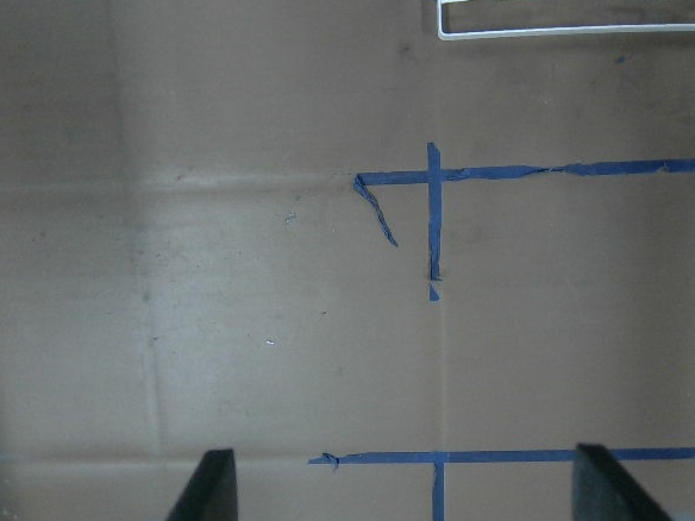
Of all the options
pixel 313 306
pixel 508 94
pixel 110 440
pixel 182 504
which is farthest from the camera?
pixel 110 440

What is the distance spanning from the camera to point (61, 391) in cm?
49.4

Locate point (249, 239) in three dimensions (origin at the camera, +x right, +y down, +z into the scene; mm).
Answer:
(-82, -17, 462)

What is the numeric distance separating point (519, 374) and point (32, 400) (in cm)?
42.7

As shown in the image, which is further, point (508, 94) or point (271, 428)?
point (271, 428)

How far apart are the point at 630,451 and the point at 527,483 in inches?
3.57

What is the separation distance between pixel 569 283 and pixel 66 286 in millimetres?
423

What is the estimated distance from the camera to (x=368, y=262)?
458 mm

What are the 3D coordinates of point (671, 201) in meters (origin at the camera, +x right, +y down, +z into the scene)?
(0.258, -0.047, 0.433)

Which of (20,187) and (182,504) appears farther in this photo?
(20,187)

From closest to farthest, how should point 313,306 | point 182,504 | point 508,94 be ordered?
1. point 182,504
2. point 508,94
3. point 313,306

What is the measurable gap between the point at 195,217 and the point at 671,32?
40.1cm

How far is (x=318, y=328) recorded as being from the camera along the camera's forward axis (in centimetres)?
46.9

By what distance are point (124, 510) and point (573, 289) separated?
17.41 inches

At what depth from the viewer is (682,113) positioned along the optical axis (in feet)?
1.389

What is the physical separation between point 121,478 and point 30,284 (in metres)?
0.190

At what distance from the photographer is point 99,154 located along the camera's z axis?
460mm

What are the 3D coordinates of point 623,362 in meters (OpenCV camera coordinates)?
(0.229, 0.085, 0.455)

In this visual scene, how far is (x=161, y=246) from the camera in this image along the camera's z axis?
468 mm

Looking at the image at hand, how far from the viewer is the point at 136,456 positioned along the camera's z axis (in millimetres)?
499

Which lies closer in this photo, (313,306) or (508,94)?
(508,94)

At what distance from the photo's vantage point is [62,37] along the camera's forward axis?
448mm

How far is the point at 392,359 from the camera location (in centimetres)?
46.9
